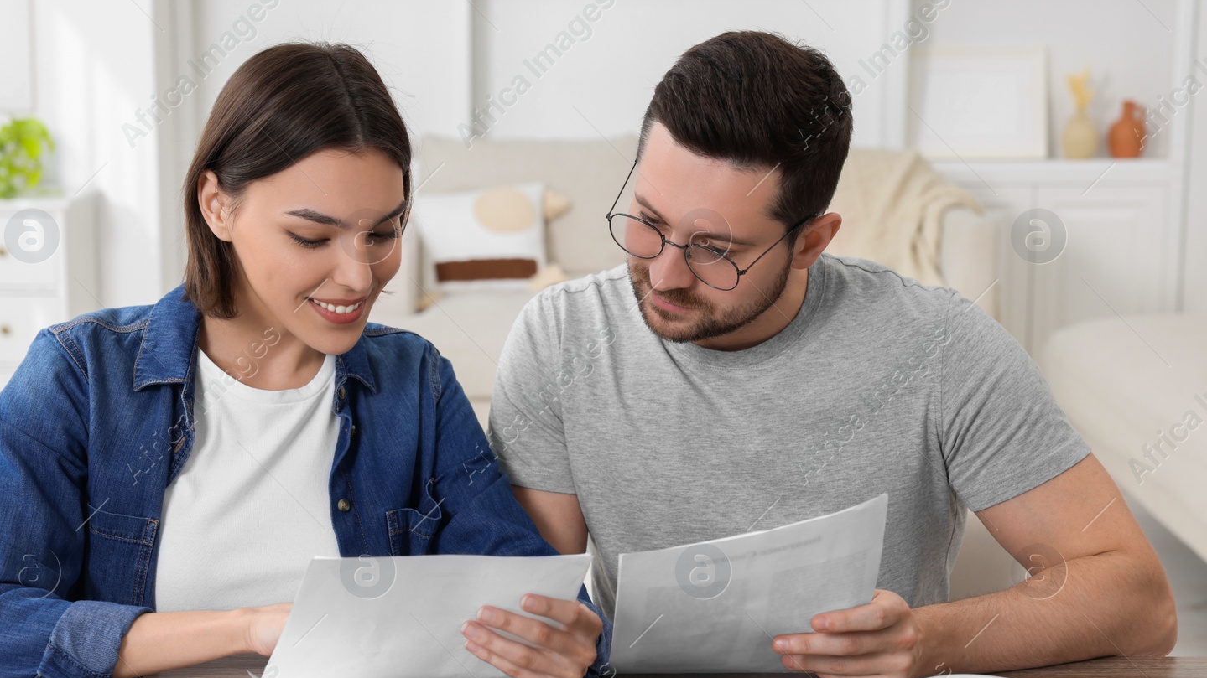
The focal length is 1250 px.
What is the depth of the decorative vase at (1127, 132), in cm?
461.3
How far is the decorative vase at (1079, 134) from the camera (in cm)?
460.9
